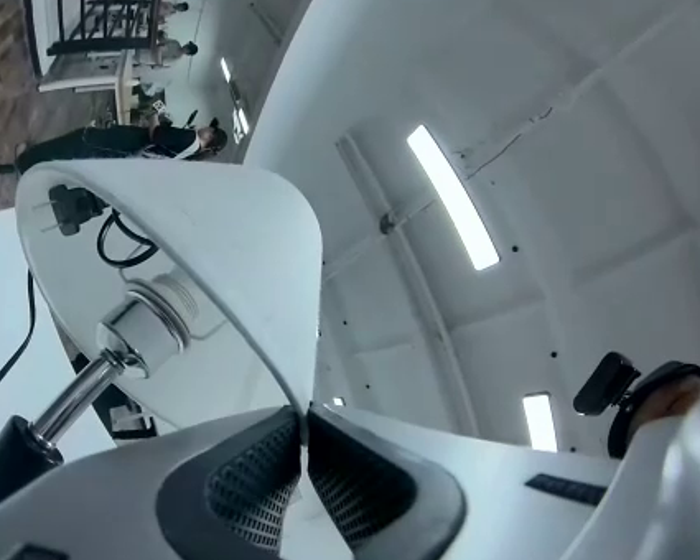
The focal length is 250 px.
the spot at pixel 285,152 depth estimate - 3.03 m
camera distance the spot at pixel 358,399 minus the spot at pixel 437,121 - 1.32 m
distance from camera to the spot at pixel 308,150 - 3.20 m
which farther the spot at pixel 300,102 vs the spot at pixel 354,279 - the spot at pixel 354,279
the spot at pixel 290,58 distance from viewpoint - 1.86 m
